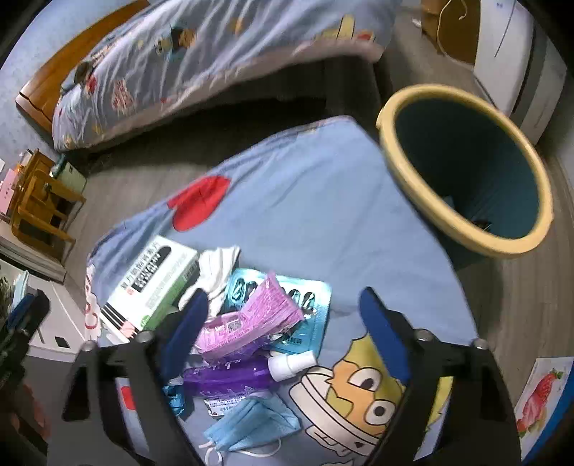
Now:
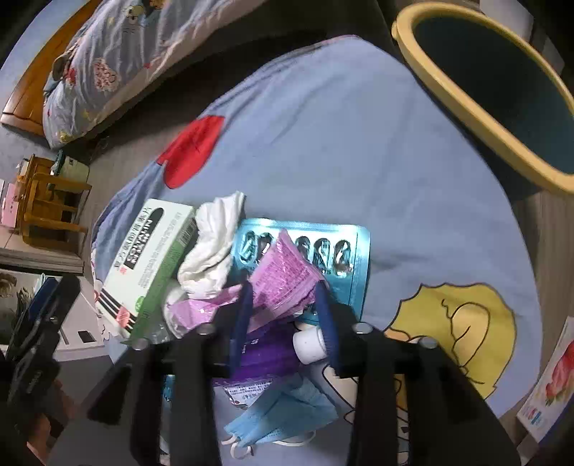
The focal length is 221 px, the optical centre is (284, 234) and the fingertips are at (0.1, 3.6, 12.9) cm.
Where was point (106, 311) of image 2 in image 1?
[110, 322]
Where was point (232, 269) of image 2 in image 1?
[224, 304]
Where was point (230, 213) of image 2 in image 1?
[227, 261]
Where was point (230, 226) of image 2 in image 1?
[226, 272]
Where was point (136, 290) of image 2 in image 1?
[142, 310]
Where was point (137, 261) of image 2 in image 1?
[144, 286]
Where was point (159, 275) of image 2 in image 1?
[164, 301]
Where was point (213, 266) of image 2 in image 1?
[210, 300]
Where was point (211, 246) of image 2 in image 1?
[209, 284]
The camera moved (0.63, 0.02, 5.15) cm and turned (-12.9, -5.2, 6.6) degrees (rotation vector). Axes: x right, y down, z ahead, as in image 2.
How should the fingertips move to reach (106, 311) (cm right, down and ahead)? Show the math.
Same point in image 1: (110, 322)
Lens distortion: too large to triangulate
Depth by eye ≈ 14.2 cm
Right of the camera ≈ -16.0 cm
Down from the camera ≈ 6.9 cm
From the fingertips = (right, down, depth) - fingertips = (-16.0, 6.9, 14.2) - (0.1, 3.6, 12.9) = (-16.1, 3.3, 1.3) cm
Between the fingers? no
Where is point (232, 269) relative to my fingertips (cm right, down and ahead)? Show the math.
Same point in image 1: (224, 304)
Lens distortion: too large to triangulate
Depth by eye ≈ 15.5 cm
Right of the camera = (x - centre x) * depth / focal length = (232 - 284) * 15.5 / 221 = -3.6 cm
Down from the camera = (y - centre y) * depth / focal length = (269 - 234) * 15.5 / 221 = 2.5 cm
From the fingertips = (right, down, depth) - fingertips = (-3.6, 2.5, 15.5) - (0.1, 3.6, 12.9) = (-3.7, -1.1, 2.6) cm
Between the fingers? no
